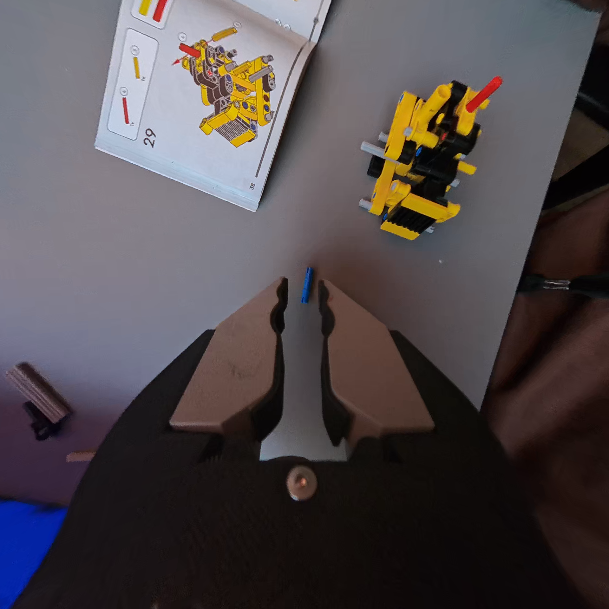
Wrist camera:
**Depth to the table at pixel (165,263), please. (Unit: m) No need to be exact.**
0.16 m

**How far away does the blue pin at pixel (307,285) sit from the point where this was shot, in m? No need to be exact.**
0.17 m

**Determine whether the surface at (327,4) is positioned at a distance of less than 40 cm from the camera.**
Yes

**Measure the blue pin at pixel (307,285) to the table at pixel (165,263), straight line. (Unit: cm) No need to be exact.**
9 cm

